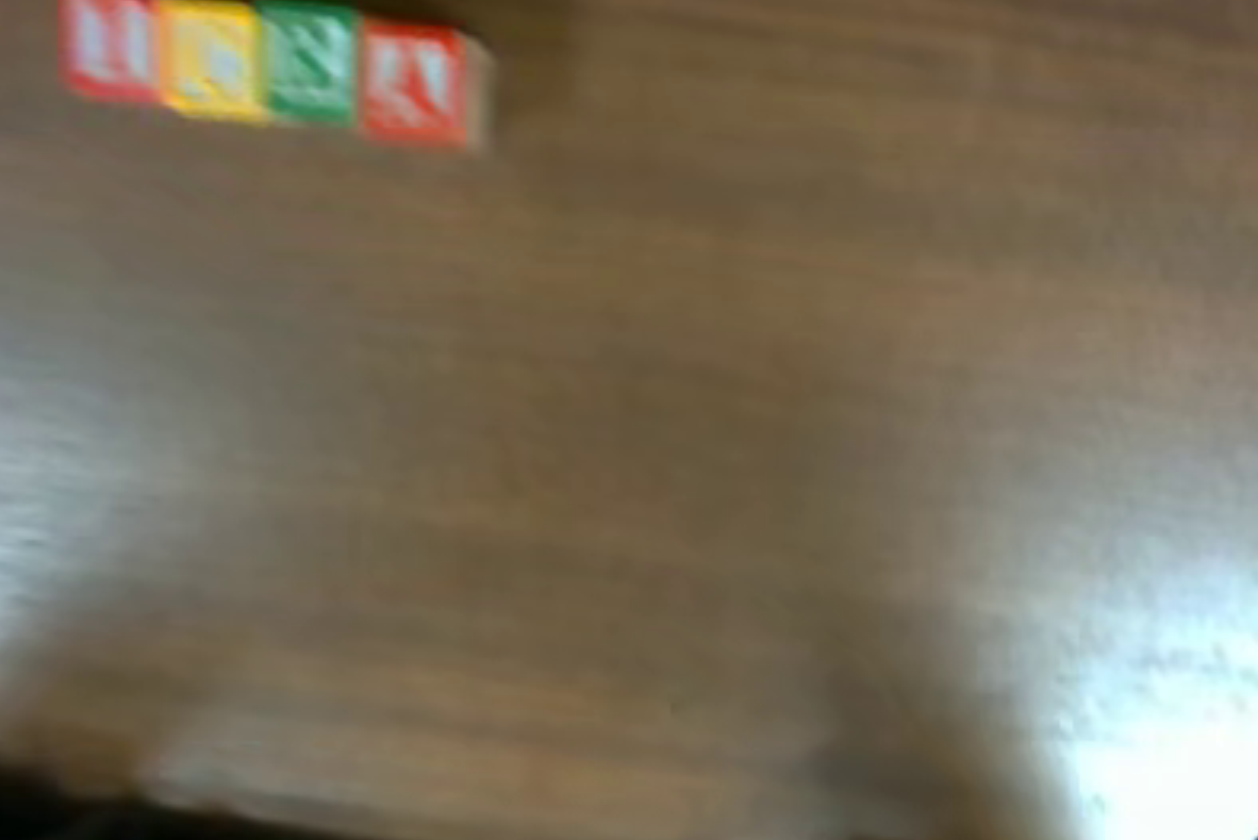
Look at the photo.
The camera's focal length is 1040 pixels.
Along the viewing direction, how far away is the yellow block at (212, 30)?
30.7 centimetres

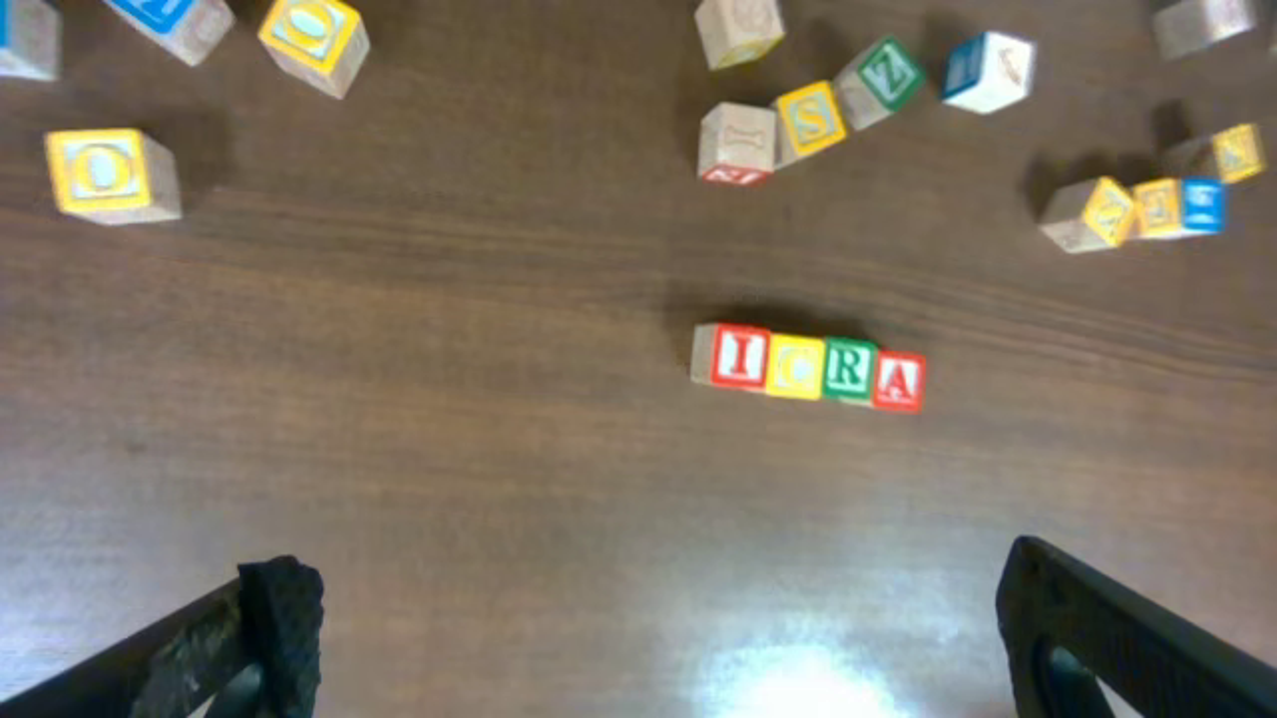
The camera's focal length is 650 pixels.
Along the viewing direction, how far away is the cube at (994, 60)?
35.2 centimetres

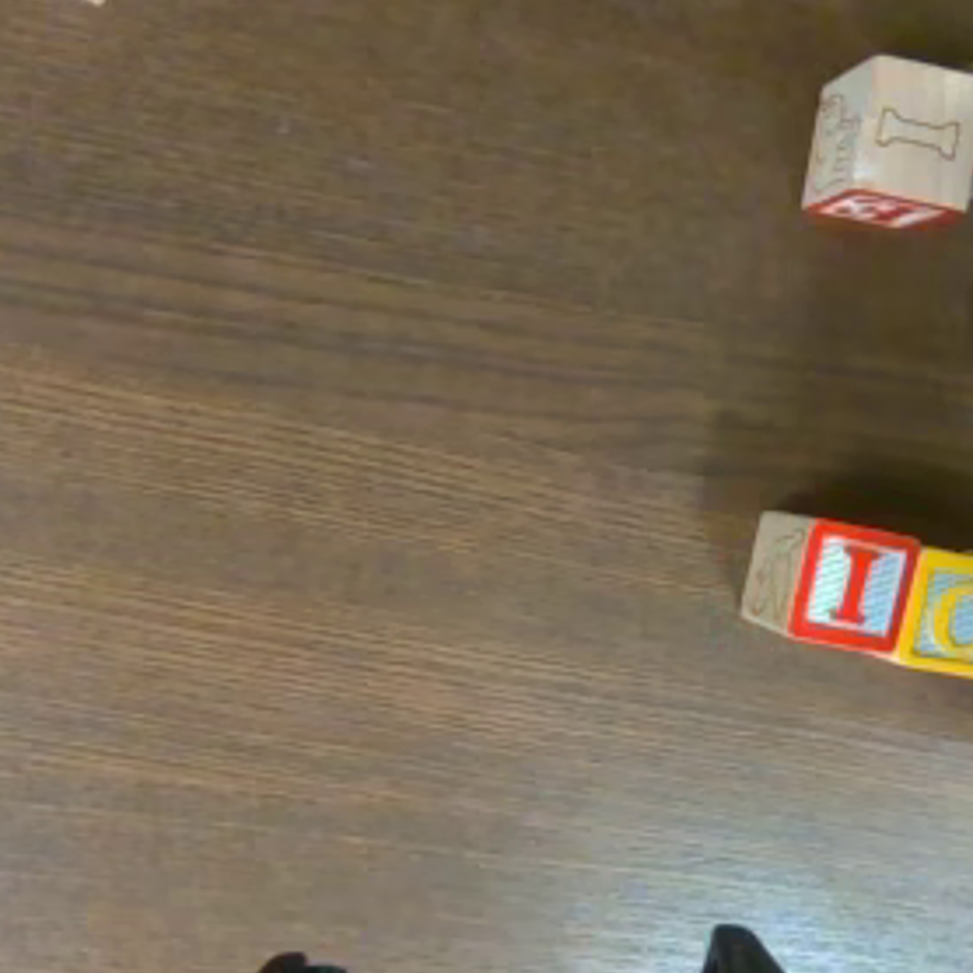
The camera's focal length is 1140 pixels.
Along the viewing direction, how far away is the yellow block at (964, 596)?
28.3 centimetres

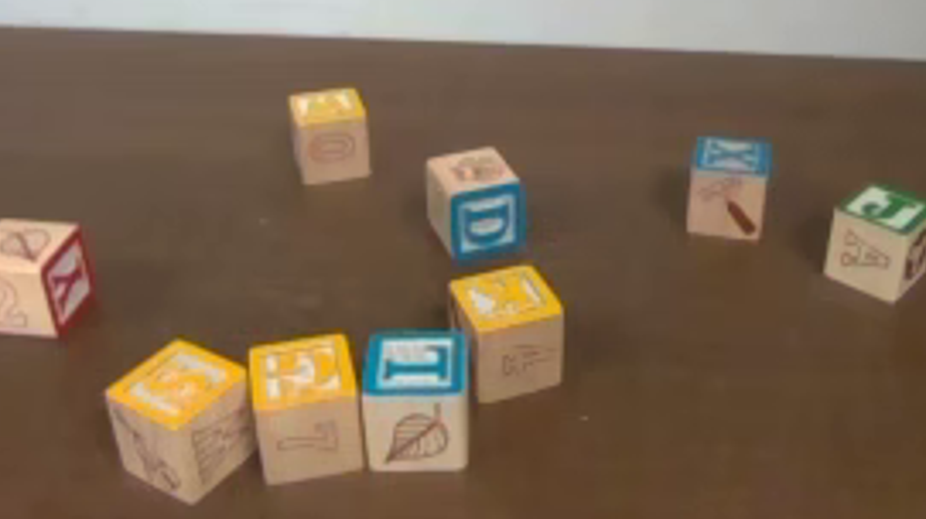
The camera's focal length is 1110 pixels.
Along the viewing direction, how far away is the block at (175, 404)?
32.3 centimetres

